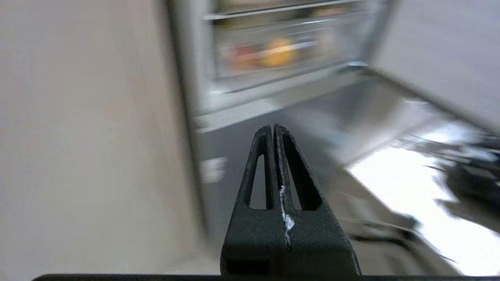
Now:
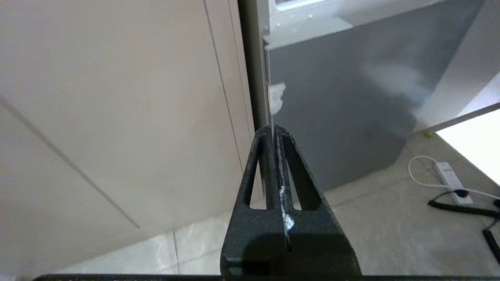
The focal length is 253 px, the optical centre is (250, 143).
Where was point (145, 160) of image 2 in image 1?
[75, 243]
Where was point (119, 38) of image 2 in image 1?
[47, 133]
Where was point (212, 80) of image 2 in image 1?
[151, 159]
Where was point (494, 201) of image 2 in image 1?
[401, 231]
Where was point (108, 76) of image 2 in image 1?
[31, 169]
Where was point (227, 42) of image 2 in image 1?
[166, 125]
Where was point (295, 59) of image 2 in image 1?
[233, 139]
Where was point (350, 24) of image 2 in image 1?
[279, 107]
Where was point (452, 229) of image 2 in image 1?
[374, 260]
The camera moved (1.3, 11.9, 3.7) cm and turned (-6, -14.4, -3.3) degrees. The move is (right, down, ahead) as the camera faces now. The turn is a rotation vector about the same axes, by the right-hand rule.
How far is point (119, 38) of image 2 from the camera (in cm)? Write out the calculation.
In image 1: (47, 133)
Lens distortion: small
With the camera's turn undone = (47, 133) rotated by (6, 14.4, 3.3) degrees = (135, 101)
Parallax in y = 101 - 38 = 63 px
Pixels from centre = 101 - 143 = -42 px
Depth = (focal length * move down - pixels from centre * move ahead) / parallax = (253 * 11.9 - (-42) * 3.7) / 63 = (3010.7 - (-155.4)) / 63 = 3166.1 / 63 = 50.3 cm
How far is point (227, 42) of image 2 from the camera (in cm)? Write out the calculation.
In image 1: (166, 125)
Lens distortion: small
With the camera's turn undone = (166, 125) rotated by (6, 14.4, 3.3) degrees = (234, 97)
Parallax in y = 97 - 42 = 55 px
Pixels from centre = 97 - 143 = -46 px
Depth = (focal length * move down - pixels from centre * move ahead) / parallax = (253 * 11.9 - (-46) * 3.7) / 55 = (3010.7 - (-170.2)) / 55 = 3180.9 / 55 = 57.8 cm
